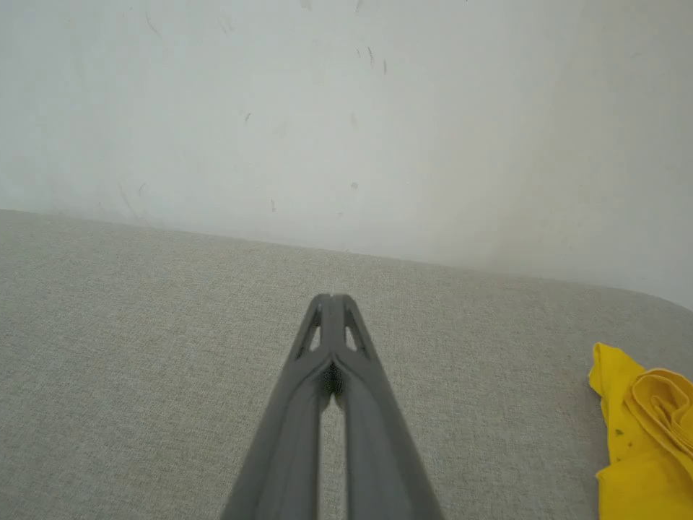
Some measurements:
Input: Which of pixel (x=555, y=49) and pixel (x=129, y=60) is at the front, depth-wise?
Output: pixel (x=555, y=49)
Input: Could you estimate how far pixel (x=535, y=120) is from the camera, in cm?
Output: 42.7
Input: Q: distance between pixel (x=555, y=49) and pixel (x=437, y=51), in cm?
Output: 12.5
